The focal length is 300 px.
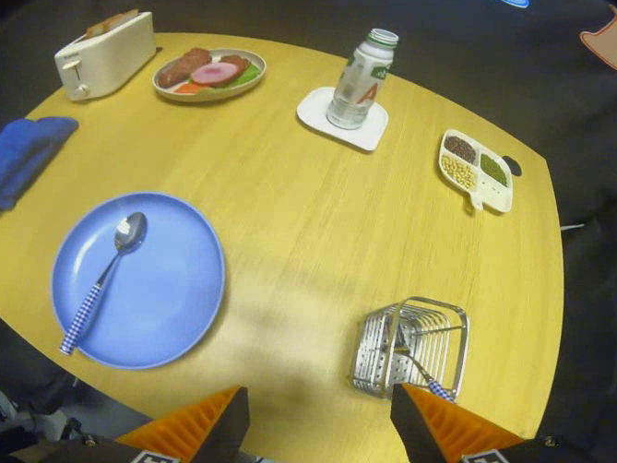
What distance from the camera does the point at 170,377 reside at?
0.257 meters

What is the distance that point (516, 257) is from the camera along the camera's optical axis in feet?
1.346

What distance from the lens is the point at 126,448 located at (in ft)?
0.190

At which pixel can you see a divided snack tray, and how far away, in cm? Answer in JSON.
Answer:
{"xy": [476, 170], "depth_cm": 46.1}

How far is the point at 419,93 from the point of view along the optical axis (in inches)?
22.99

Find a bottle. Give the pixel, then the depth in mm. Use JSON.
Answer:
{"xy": [361, 82], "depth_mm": 360}

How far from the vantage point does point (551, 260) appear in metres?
0.425

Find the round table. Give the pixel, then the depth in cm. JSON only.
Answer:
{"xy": [318, 219], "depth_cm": 37.8}

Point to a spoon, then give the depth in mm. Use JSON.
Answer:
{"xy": [104, 279], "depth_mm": 285}

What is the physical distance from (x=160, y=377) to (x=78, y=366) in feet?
0.369

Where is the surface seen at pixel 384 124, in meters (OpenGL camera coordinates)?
(0.123, 0.212, -0.476)

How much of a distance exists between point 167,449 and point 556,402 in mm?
781

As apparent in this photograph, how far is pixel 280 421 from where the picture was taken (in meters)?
0.253

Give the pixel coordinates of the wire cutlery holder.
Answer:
[412,346]

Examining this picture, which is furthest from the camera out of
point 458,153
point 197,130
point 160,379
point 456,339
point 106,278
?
point 458,153

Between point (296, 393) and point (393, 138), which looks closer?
point (296, 393)

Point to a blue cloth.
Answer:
(17,161)

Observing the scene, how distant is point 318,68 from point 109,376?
0.690m

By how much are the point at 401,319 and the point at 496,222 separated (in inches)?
10.89

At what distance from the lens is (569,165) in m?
0.540

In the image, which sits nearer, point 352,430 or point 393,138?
point 352,430

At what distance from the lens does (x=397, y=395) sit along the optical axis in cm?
13.0

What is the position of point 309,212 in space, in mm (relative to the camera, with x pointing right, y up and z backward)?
(1, 28, -381)
